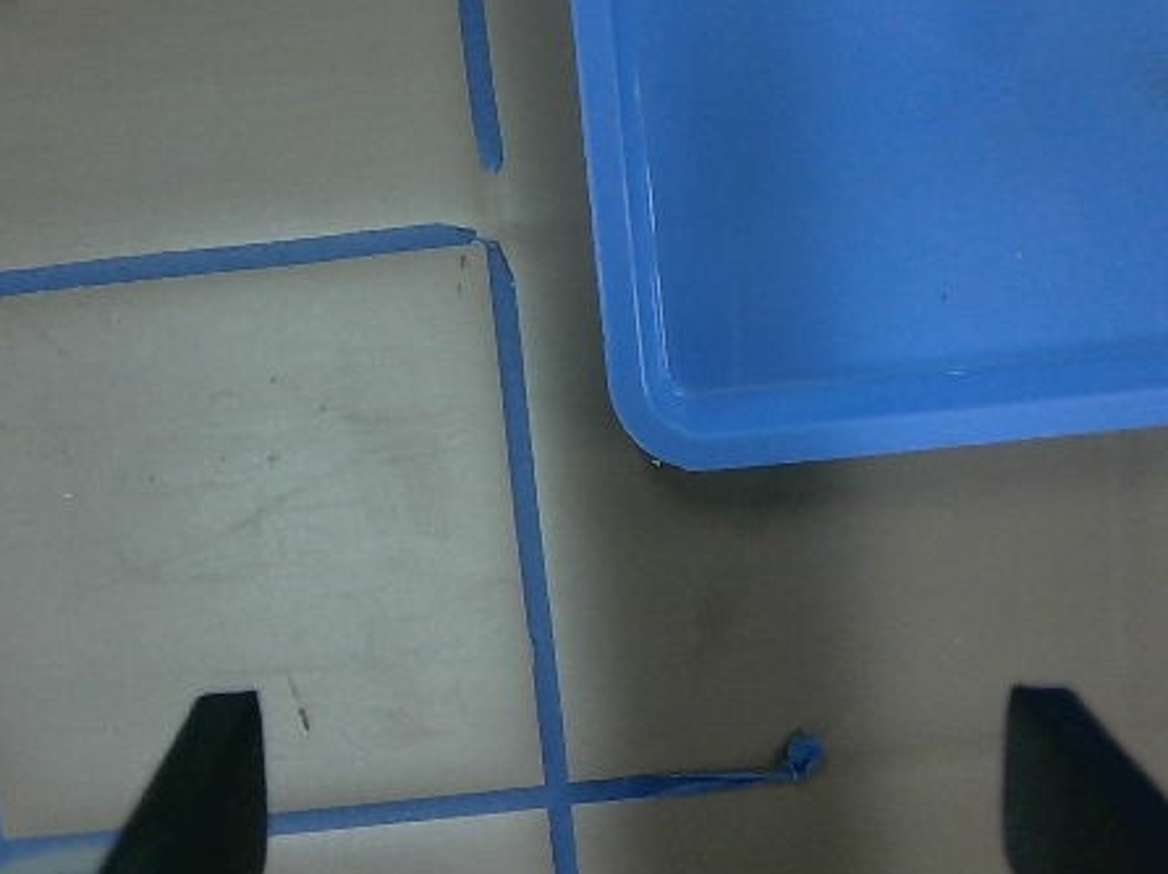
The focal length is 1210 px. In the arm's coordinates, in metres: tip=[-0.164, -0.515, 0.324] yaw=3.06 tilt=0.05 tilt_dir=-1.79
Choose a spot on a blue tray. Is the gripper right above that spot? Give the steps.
Blue tray: at (972, 19)
Going straight down, the gripper lands at: (578, 360)
Offset right in the image ≈ 0.157 m
Offset up in the image ≈ 0.132 m
Image right, in the arm's axes = (cos(yaw), sin(yaw)) = (cos(3.06), sin(3.06)) = (-0.997, 0.082)
Image up, in the arm's axes = (-sin(yaw), cos(yaw)) = (-0.082, -0.997)
Move = offset right · image right + offset up · image up = 0.157 · (-0.997, 0.082) + 0.132 · (-0.082, -0.997) = (-0.167, -0.119) m
Goal = tip + move = (-0.164, -0.515) + (-0.167, -0.119) = (-0.331, -0.634) m
Length of the move = √((-0.167)² + (-0.119)²) = 0.205 m
Lined up (within 0.02 m)? 0.205 ≥ 0.02, so no
